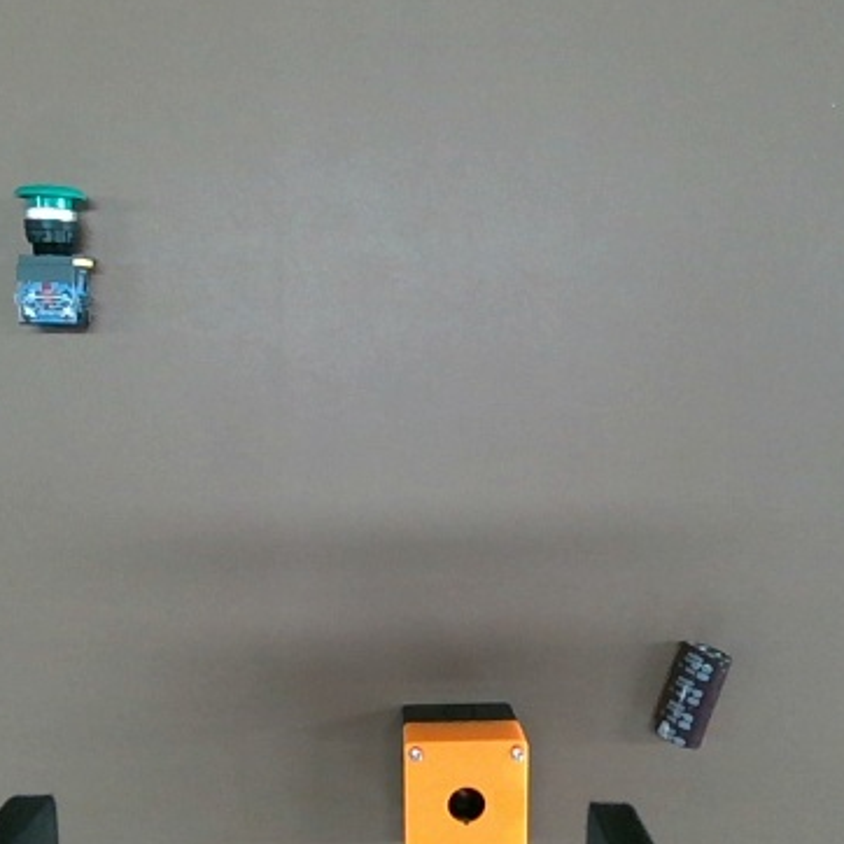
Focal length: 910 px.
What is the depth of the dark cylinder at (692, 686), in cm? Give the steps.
Real size ≈ 6.3 cm
Edges: (673, 741), (707, 647)
Apparent size = √((707 - 673)² + (741 - 647)²) = 100 px
Depth = focal length · real size / apparent size = 910 · 6.3 / 100 = 57.3 cm
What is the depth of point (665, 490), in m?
0.57
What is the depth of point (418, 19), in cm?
52.5
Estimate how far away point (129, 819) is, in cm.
59.0
